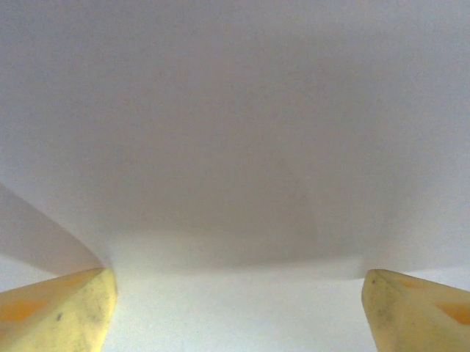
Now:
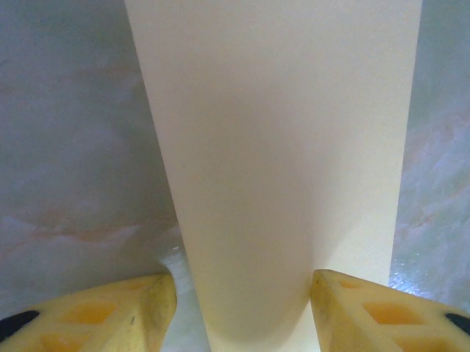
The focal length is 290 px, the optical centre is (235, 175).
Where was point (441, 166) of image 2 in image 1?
out of view
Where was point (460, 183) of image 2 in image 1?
out of view
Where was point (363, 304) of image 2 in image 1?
on the gripper
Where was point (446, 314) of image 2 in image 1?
on the gripper
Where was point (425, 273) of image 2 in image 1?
out of view
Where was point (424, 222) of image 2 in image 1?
out of view
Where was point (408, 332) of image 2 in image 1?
on the gripper
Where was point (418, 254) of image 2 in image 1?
out of view
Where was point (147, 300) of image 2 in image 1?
on the gripper
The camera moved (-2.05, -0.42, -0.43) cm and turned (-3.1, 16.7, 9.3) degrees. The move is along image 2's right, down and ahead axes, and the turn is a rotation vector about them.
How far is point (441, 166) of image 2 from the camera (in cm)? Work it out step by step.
Same point in image 1: out of view, so can't triangulate
Estimated depth ~ 12.3 cm
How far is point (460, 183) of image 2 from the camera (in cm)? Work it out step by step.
Same point in image 1: out of view, so can't triangulate
Estimated depth ~ 13.3 cm
